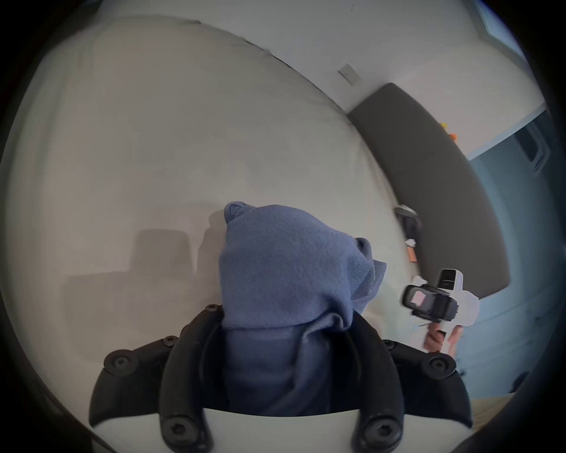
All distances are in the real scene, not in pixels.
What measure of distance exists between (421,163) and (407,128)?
26.2cm

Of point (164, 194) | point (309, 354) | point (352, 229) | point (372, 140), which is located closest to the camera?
point (309, 354)

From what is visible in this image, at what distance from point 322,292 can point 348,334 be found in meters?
0.027

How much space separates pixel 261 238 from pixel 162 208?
10.9 cm

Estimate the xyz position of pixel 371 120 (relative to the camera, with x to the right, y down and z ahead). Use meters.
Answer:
(0.627, -0.760, 0.934)

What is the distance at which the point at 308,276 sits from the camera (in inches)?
3.20

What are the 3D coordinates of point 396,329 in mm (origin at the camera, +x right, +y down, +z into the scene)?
(278, 253, 301)

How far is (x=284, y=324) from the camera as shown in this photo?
0.244ft

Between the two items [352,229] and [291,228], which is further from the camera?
[352,229]

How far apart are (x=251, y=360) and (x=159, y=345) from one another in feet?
0.162

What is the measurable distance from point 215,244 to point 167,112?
0.654 ft

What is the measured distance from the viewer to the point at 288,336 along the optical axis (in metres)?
0.073

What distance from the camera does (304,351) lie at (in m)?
0.068

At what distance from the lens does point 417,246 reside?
650 millimetres

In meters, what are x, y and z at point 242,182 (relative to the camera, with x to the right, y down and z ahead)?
(-0.050, -0.055, 0.198)

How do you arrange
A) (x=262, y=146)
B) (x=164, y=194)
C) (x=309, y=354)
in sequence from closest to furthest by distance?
(x=309, y=354) < (x=164, y=194) < (x=262, y=146)

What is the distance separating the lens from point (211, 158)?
182 mm

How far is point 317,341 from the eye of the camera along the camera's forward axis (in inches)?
2.84

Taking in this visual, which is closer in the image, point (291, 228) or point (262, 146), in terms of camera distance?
point (291, 228)

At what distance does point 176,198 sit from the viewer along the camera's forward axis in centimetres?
14.1

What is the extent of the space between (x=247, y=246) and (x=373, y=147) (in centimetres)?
116.2

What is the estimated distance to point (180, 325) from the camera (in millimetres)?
106
